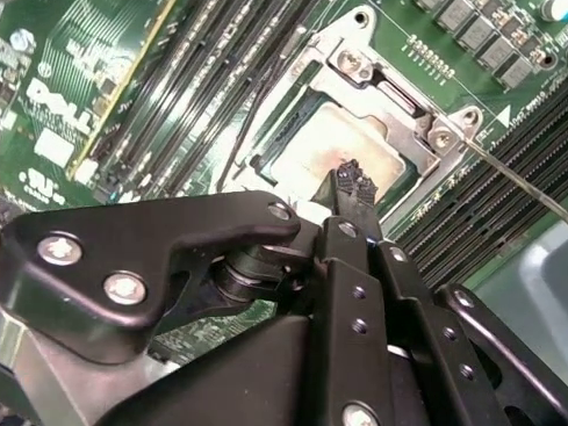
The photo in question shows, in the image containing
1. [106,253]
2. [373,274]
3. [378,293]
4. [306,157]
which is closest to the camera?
[106,253]

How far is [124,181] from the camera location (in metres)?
0.187

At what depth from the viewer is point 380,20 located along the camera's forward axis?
160 mm

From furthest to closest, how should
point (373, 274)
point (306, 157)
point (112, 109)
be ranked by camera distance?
point (306, 157)
point (112, 109)
point (373, 274)

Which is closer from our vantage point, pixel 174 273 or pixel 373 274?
pixel 174 273

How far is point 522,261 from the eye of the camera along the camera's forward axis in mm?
197

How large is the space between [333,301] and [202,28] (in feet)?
0.387

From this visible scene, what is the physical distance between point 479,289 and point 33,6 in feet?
0.702

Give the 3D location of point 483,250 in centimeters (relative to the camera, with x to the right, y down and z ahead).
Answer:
(8.8, 1.6, 19.8)

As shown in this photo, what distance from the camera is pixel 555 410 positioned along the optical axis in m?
0.090

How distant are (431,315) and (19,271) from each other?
0.254 ft

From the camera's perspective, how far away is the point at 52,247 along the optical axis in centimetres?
7.3

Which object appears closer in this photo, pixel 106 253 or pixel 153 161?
pixel 106 253

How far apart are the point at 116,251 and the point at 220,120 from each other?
110 millimetres

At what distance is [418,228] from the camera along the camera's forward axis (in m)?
0.196

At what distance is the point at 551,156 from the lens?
0.576 feet

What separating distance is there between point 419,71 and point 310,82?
0.041 m

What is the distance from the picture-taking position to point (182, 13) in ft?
0.507

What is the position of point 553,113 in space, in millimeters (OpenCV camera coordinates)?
(101, -37, 166)

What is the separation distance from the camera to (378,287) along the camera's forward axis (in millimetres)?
100

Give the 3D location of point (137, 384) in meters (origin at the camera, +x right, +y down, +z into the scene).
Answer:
(-0.022, 0.026, 0.071)

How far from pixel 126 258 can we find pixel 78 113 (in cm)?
13.0

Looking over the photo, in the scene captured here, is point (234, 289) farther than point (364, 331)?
Yes
